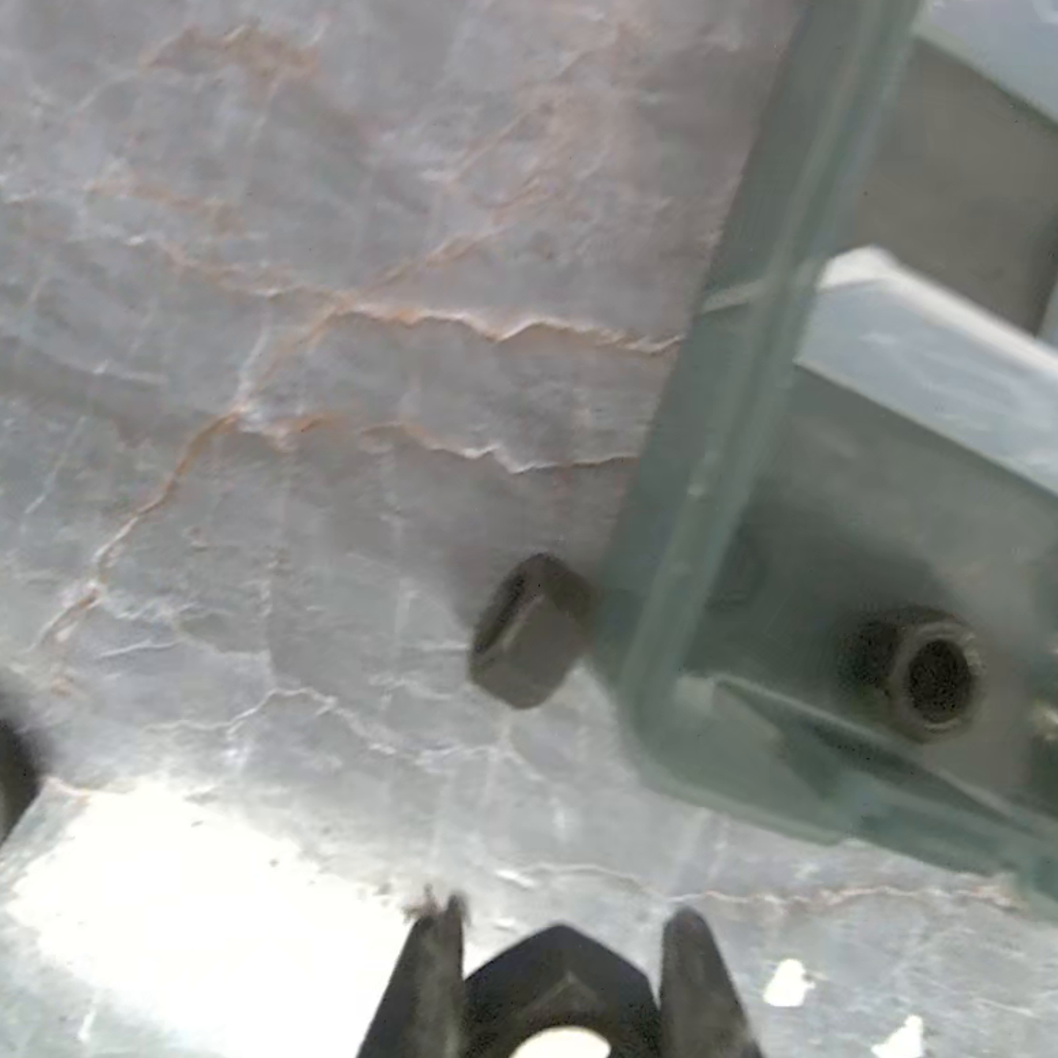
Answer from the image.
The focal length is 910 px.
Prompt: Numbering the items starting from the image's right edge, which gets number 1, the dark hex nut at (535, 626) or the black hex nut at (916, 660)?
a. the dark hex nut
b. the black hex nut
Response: b

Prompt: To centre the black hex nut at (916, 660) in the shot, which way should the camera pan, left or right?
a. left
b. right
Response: b

